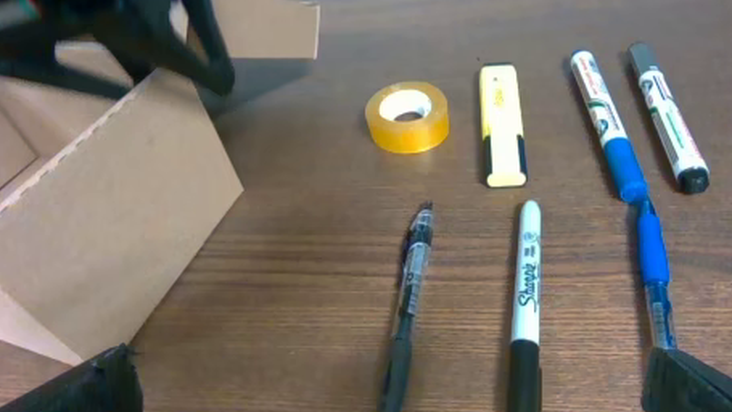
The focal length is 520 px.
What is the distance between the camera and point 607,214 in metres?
0.275

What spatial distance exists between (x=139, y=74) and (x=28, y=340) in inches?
5.59

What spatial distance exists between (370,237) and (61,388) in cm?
22.5

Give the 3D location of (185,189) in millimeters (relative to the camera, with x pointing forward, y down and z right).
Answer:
(294, -10, -99)

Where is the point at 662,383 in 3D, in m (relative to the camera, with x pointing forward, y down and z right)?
(0.088, 0.031, 0.051)

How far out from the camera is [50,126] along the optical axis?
1.229 feet

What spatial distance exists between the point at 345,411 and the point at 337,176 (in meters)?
0.151

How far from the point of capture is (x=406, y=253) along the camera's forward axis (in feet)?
0.934

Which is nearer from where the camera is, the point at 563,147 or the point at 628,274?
the point at 628,274

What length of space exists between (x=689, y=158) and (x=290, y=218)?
0.228 m

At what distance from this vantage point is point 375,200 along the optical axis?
1.037 ft

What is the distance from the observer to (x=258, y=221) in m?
0.323

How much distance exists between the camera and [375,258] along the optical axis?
0.939ft

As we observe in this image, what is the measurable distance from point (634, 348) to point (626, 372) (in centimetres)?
1.2

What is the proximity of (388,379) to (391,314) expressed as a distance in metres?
0.036

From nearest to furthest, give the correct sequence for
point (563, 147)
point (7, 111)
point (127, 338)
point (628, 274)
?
1. point (628, 274)
2. point (127, 338)
3. point (563, 147)
4. point (7, 111)

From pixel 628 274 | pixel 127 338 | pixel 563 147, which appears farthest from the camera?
pixel 563 147

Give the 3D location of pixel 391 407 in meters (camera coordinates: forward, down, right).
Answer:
(0.224, 0.085, 0.011)

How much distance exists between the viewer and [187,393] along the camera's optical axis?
0.254m

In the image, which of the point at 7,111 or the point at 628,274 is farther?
the point at 7,111

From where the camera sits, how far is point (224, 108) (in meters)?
0.417

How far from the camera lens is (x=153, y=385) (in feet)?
0.854

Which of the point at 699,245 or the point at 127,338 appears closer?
the point at 699,245
